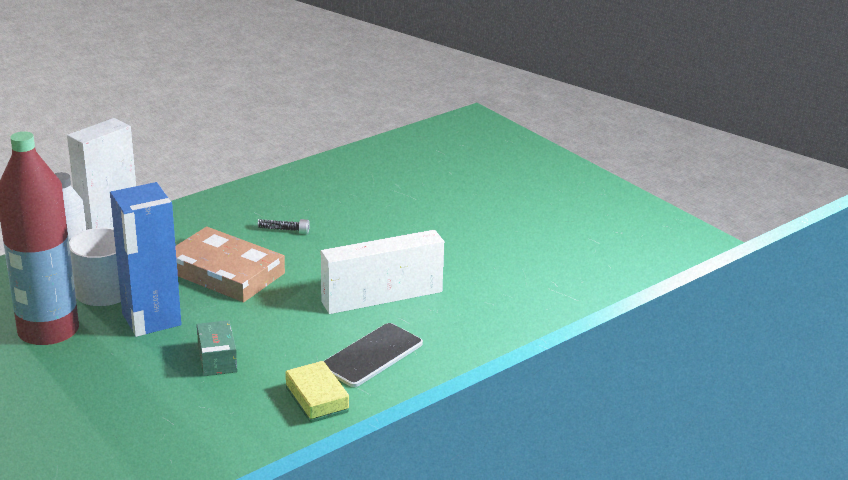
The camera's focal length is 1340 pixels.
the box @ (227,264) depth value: 2.06 m
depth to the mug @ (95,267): 1.98 m
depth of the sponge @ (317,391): 1.80 m
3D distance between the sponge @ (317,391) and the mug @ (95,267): 0.42 m
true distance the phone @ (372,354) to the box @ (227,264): 0.30 m
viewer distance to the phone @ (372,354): 1.91 m
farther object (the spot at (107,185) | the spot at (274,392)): The spot at (107,185)
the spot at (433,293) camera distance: 2.07 m
